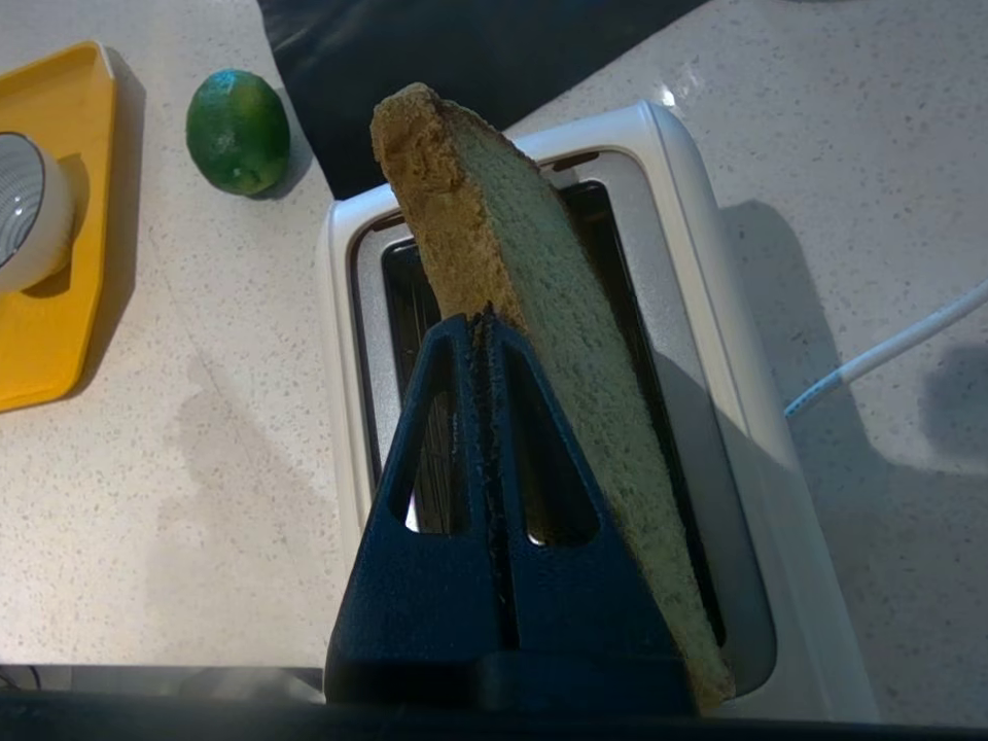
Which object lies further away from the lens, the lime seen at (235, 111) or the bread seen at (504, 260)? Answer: lime
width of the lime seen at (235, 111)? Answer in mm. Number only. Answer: 63
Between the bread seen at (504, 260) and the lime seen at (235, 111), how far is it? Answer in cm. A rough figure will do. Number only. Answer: 34
